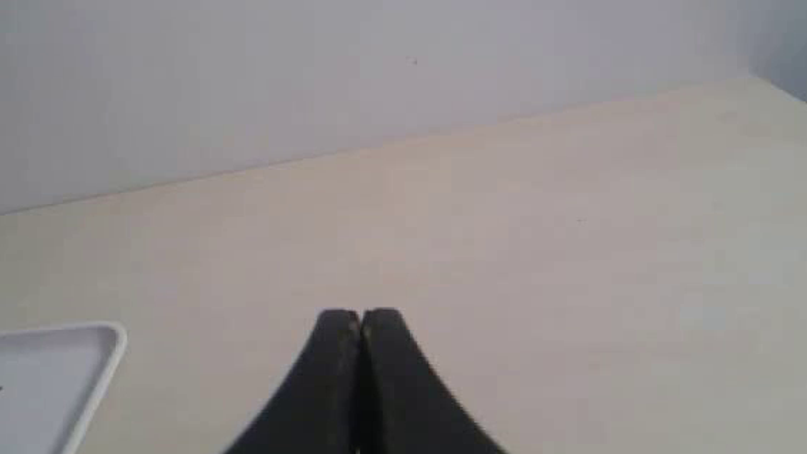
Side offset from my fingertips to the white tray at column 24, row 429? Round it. 0.20 meters left
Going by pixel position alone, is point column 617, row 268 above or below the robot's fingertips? Above
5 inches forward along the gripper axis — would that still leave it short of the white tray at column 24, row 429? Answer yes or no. Yes
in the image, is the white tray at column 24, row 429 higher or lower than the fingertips Lower
